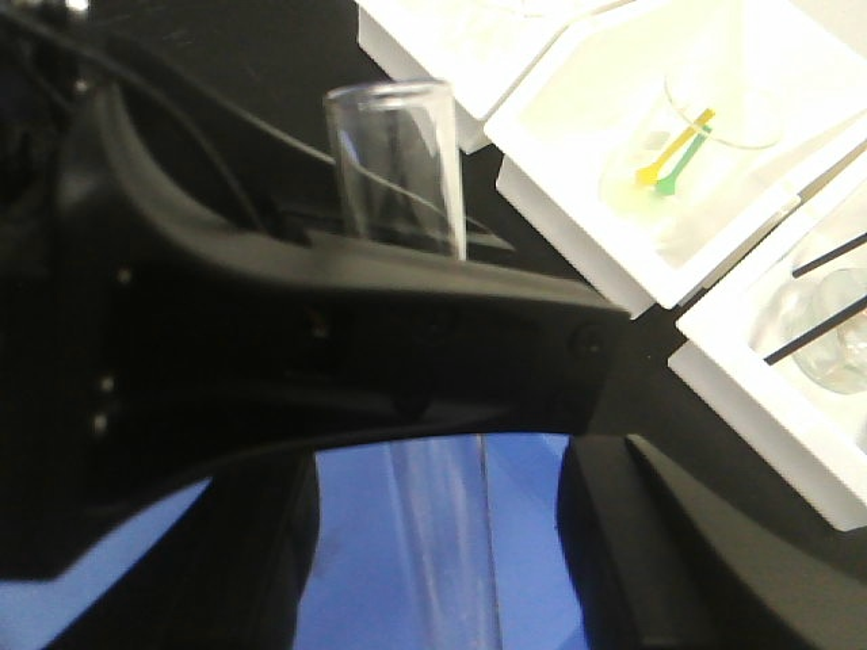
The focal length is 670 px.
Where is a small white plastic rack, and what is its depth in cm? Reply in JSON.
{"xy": [588, 91], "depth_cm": 45.4}
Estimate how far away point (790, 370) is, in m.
0.417
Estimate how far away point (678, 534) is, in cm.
8.4
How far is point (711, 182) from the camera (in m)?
0.420
